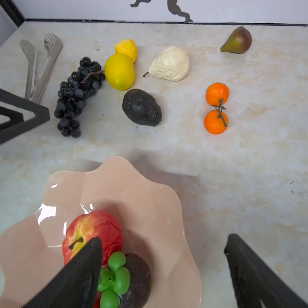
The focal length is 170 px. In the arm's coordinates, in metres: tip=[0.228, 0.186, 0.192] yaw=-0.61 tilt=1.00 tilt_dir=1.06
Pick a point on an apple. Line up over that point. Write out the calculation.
Apple: at (95, 229)
Where the gripper would land: (179, 249)
Offset right in the image ≈ -0.098 m
Offset up in the image ≈ 0.021 m
Image right, in the arm's axes = (cos(yaw), sin(yaw)) = (cos(-0.61), sin(-0.61)) = (0.820, -0.573)
Image up, in the arm's axes = (-sin(yaw), cos(yaw)) = (0.573, 0.820)
Move = offset right × image right + offset up × image up = -0.098 × (0.820, -0.573) + 0.021 × (0.573, 0.820) = (-0.068, 0.073) m
Target = tip + move = (0.228, 0.186) + (-0.068, 0.073) = (0.160, 0.259) m
Distance to move = √((-0.068)² + 0.073²) = 0.100 m
Lined up before moving (within 0.02 m)? 0.100 ≥ 0.02, so no
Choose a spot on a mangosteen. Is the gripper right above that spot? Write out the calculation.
Mangosteen: at (135, 274)
Where the gripper would land: (179, 249)
Offset right in the image ≈ -0.050 m
Offset up in the image ≈ -0.023 m
Image right, in the arm's axes = (cos(yaw), sin(yaw)) = (cos(-0.61), sin(-0.61)) = (0.820, -0.573)
Image up, in the arm's axes = (-sin(yaw), cos(yaw)) = (0.573, 0.820)
Move = offset right × image right + offset up × image up = -0.050 × (0.820, -0.573) + (-0.023) × (0.573, 0.820) = (-0.054, 0.010) m
Target = tip + move = (0.228, 0.186) + (-0.054, 0.010) = (0.174, 0.196) m
Distance to move = √((-0.054)² + 0.010²) = 0.055 m
Lined up (within 0.02 m)? 0.055 ≥ 0.02, so no
